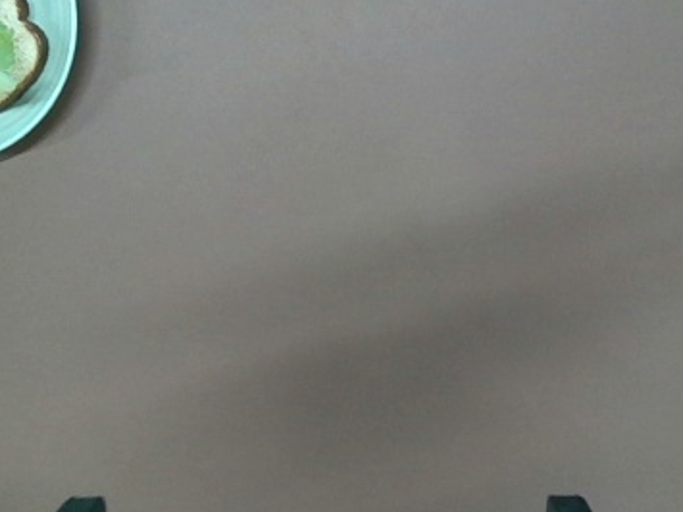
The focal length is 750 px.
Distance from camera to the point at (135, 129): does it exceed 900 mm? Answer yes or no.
no
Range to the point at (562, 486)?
The point at (562, 486) sits about 571 mm away.
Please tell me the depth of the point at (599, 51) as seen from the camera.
The point at (599, 51) sits about 502 mm away.
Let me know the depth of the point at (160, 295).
Close to 546 mm.
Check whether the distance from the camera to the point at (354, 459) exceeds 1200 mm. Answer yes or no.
no
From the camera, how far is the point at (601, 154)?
Maybe 517 mm.
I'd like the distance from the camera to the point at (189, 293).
Estimated at 545 mm.
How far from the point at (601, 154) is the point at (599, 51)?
Somewhere around 72 mm.
